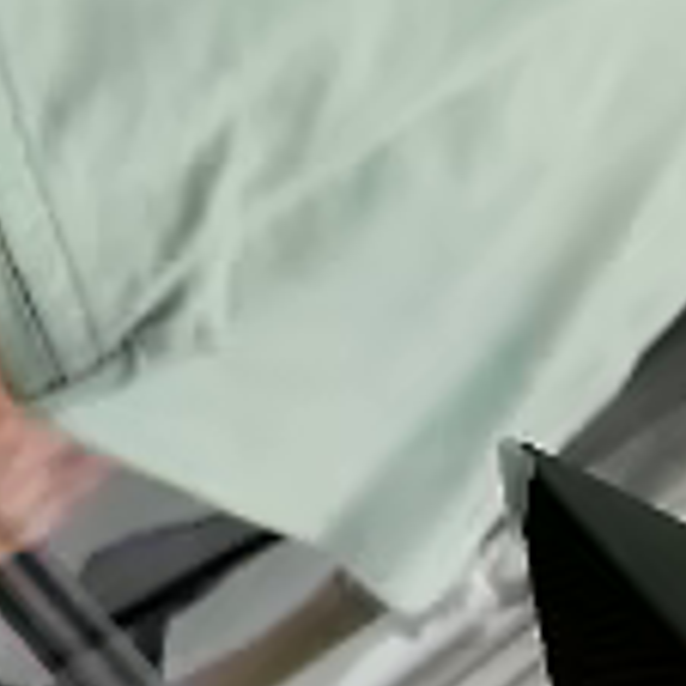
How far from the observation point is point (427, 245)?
33.1cm

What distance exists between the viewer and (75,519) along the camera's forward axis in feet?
0.956

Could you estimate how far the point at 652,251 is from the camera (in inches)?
17.17

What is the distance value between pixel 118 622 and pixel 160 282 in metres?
0.108

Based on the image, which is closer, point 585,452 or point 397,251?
point 397,251

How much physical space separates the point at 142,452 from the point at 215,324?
3.2 cm

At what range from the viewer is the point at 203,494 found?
0.324 m

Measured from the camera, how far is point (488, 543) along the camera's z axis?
42.1 centimetres

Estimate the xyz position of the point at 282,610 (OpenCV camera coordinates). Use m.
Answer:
(-0.016, 0.070, 0.384)

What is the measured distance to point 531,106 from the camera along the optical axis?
32.8cm

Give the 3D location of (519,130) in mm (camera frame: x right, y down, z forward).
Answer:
(39, -48, 329)

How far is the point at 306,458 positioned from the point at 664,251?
15.0cm

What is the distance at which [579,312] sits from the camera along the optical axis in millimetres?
421

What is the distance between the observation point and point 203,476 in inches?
12.59

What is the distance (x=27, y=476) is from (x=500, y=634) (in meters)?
0.261

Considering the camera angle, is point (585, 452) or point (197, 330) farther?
point (585, 452)

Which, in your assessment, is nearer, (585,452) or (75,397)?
(75,397)

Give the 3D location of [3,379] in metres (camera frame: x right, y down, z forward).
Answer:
(-0.057, 0.006, 0.243)

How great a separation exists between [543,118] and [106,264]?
130mm

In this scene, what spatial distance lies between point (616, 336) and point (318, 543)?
130 millimetres

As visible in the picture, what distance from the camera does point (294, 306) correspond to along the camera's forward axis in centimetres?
30.4
